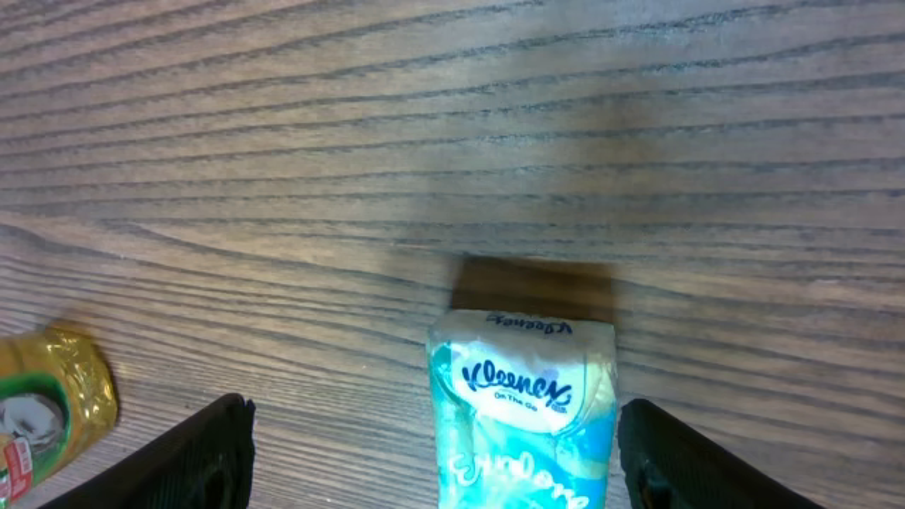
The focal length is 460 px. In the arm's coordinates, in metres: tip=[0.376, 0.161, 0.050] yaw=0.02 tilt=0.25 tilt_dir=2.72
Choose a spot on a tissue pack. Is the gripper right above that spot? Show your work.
Tissue pack: at (526, 412)
Spot straight below the gripper: (476, 342)
Offset right in the picture ≈ 0.015 m
Offset up in the picture ≈ -0.016 m
Picture right, in the arm's axes = (cos(yaw), sin(yaw)) = (cos(0.02), sin(0.02)) = (1.000, 0.020)
Picture up, in the arm's axes = (-sin(yaw), cos(yaw)) = (-0.020, 1.000)
Move = offset right · picture right + offset up · picture up = 0.015 · (1.000, 0.020) + (-0.016) · (-0.020, 1.000) = (0.015, -0.016) m
New position = tip + move = (0.376, 0.161) + (0.015, -0.016) = (0.391, 0.145) m
Length of the move = √(0.015² + (-0.016)²) = 0.022 m
Lined up (within 0.02 m)? 0.022 ≥ 0.02, so no
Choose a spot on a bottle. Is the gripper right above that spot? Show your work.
Bottle: at (43, 403)
Spot straight below the gripper: (476, 342)
Offset right in the picture ≈ -0.171 m
Offset up in the picture ≈ -0.050 m
Picture right, in the arm's axes = (cos(yaw), sin(yaw)) = (cos(0.02), sin(0.02)) = (1.000, 0.020)
Picture up, in the arm's axes = (-sin(yaw), cos(yaw)) = (-0.020, 1.000)
Move = offset right · picture right + offset up · picture up = -0.171 · (1.000, 0.020) + (-0.050) · (-0.020, 1.000) = (-0.170, -0.053) m
New position = tip + move = (0.376, 0.161) + (-0.170, -0.053) = (0.206, 0.108) m
Length of the move = √((-0.170)² + (-0.053)²) = 0.178 m
Lined up (within 0.02 m)? 0.178 ≥ 0.02, so no
